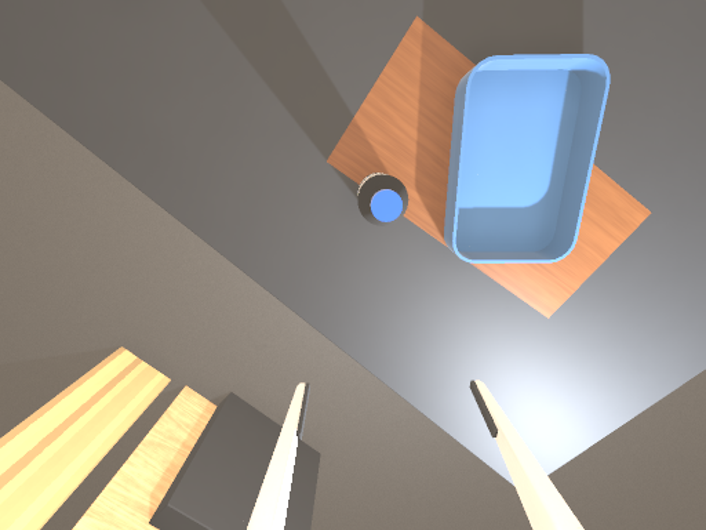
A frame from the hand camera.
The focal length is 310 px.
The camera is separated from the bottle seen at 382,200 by 29.5 cm.
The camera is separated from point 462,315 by 50.0 cm.
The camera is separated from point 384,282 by 48.6 cm.
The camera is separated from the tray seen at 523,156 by 42.4 cm.
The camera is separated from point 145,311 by 150.8 cm.
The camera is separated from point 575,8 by 37.6 cm.
